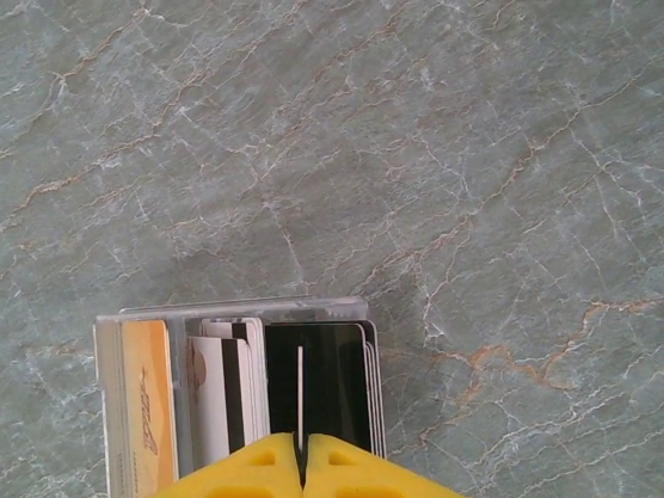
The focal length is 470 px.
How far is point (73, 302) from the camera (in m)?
0.221
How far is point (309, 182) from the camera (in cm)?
20.4
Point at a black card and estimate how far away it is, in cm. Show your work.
Location: (333, 346)
Edges: (269, 389), (366, 384)
Apparent size = sqrt((366 - 269)^2 + (389 - 384)^2) = 97 px
Physical size: about 3.1 cm
Depth = focal length * physical size / apparent size = 470 * 3.1 / 97 = 15.0 cm
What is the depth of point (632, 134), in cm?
18.4
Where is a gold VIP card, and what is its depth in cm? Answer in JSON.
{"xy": [146, 337], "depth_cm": 17.6}
